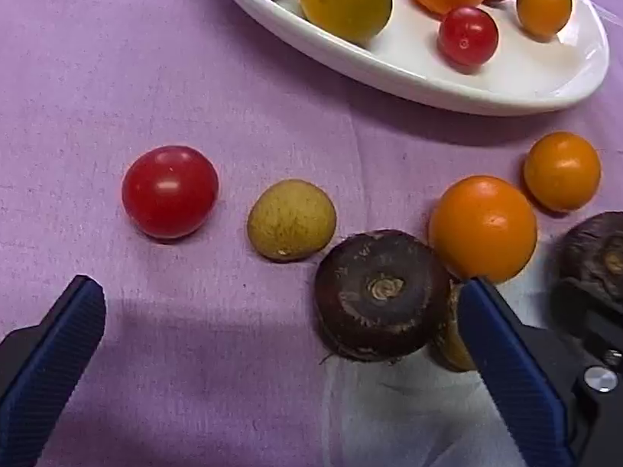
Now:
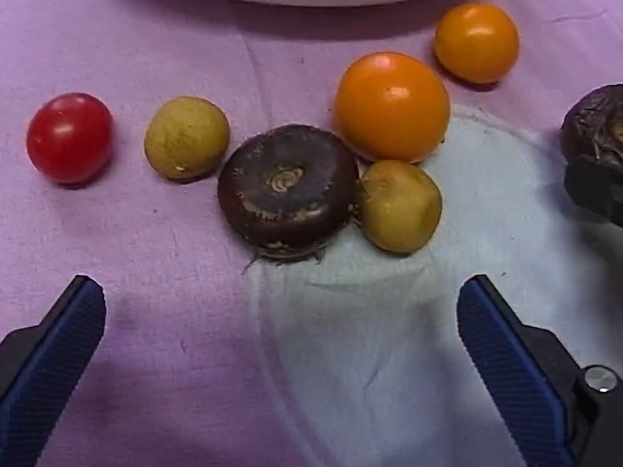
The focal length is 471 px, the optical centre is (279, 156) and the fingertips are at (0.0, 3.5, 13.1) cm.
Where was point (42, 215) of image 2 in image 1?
[125, 263]
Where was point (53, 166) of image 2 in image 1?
[151, 219]
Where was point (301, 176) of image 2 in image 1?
[400, 287]
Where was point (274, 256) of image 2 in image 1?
[358, 356]
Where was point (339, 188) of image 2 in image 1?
[434, 307]
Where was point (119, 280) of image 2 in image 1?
[199, 349]
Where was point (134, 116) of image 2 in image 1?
[234, 180]
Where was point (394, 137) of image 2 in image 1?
[486, 263]
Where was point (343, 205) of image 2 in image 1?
[434, 324]
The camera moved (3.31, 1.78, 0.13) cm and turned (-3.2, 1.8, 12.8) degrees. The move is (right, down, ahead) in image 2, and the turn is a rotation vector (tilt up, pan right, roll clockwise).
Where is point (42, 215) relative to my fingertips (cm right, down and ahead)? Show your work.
Same point in image 1: (125, 263)
Lens distortion: too large to triangulate
Depth ~ 14.1 cm
Right of the camera ~ -7.8 cm
Down from the camera ~ 2.0 cm
From the fingertips = (right, down, depth) - fingertips = (-7.8, 2.0, 14.1) - (0.0, 3.5, 13.1) = (-7.8, -1.5, 1.0) cm
Between the fingers? no
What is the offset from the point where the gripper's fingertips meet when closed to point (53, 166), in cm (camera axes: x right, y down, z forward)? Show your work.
Same point in image 1: (151, 219)
Lens distortion: too large to triangulate
Depth ~ 13.6 cm
Right of the camera ~ -7.1 cm
Down from the camera ~ 0.3 cm
From the fingertips = (right, down, depth) - fingertips = (-7.1, 0.3, 13.6) - (0.0, 3.5, 13.1) = (-7.1, -3.2, 0.5) cm
Between the fingers? no
